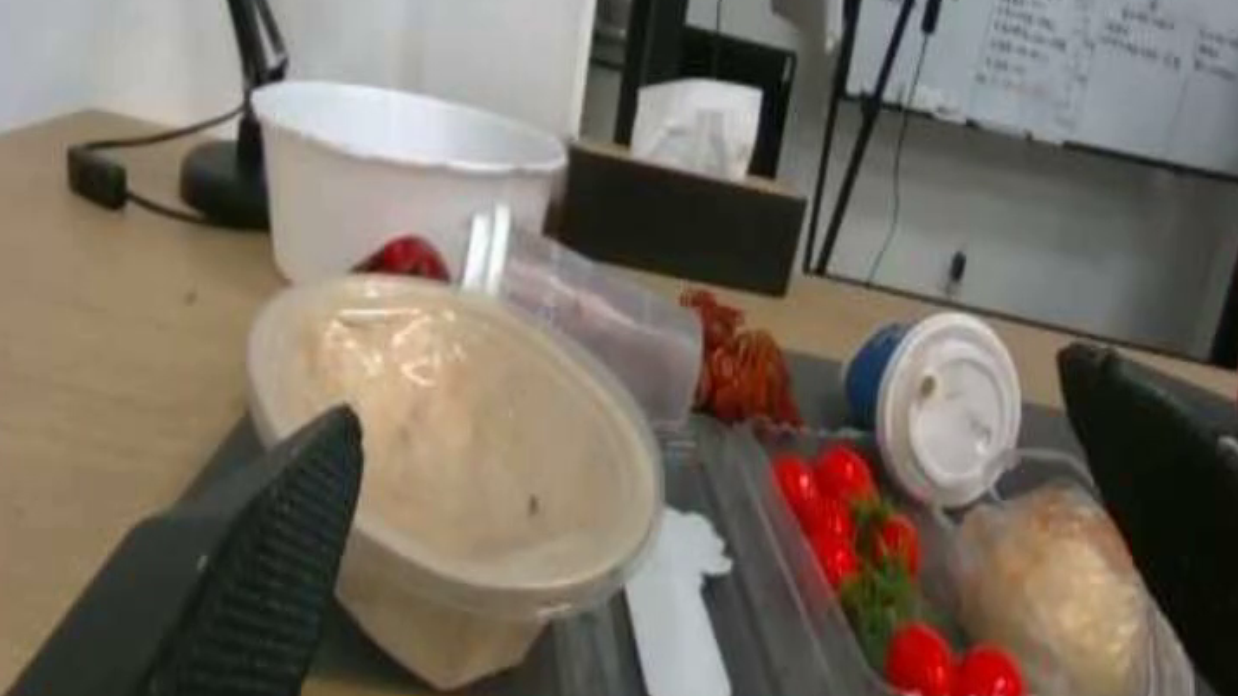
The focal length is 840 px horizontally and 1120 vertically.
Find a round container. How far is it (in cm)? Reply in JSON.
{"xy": [371, 167], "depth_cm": 49.2}
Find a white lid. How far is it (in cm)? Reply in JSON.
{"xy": [947, 404], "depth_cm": 46.7}
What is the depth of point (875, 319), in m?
0.79
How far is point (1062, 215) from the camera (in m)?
3.03
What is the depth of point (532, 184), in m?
0.55
